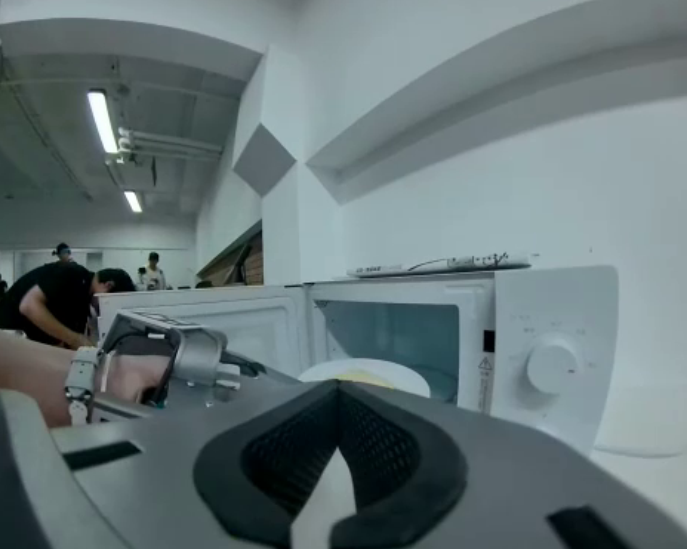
### depth from camera for pixel (498, 145)
Answer in mm.
437mm

### Please tell me the depth of the control dial at pixel (547, 366) as seen from the camera. Answer in mm.
125mm

### Please report the distance between the lens and pixel (311, 85). Answer in mm.
779mm

### Pixel (314, 126) or pixel (332, 339), which one's closer?
pixel (332, 339)

### How far is pixel (532, 311) from where the picture was taken? Answer in mm.
140mm

### does pixel (274, 267) sit further than 750mm away from the lens
Reply YES or NO.
YES

